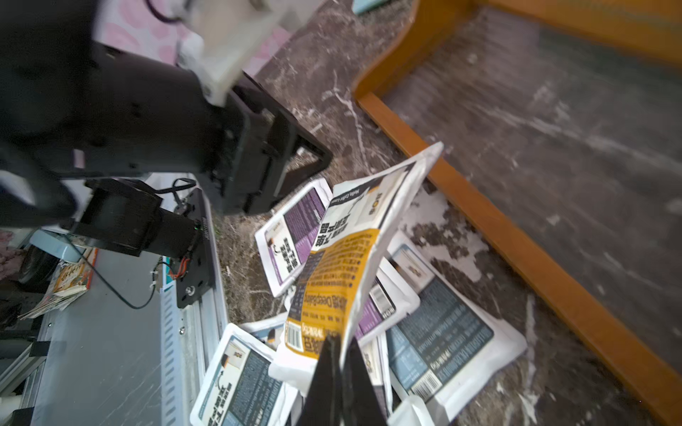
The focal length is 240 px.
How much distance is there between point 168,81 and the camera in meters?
0.109

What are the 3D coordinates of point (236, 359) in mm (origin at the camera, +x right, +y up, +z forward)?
(-109, -145, 255)

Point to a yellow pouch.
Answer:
(344, 265)

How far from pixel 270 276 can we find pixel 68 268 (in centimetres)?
67.9

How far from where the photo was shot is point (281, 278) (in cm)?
27.9

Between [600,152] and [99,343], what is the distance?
2.400 feet

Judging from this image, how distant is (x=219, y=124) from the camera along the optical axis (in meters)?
0.131

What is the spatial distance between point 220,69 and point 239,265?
10.35 inches

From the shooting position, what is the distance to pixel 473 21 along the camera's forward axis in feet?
0.941

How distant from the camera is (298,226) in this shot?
0.293 m

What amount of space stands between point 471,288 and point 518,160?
0.113m

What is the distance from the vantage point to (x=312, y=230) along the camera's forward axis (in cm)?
28.1

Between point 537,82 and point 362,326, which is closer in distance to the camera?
point 362,326

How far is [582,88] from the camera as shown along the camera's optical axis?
207 mm

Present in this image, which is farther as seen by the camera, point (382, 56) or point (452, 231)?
point (382, 56)

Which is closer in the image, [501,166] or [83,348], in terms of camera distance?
[501,166]

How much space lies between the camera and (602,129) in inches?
7.47

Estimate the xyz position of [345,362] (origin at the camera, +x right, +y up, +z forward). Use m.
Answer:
(0.002, -0.045, 0.078)
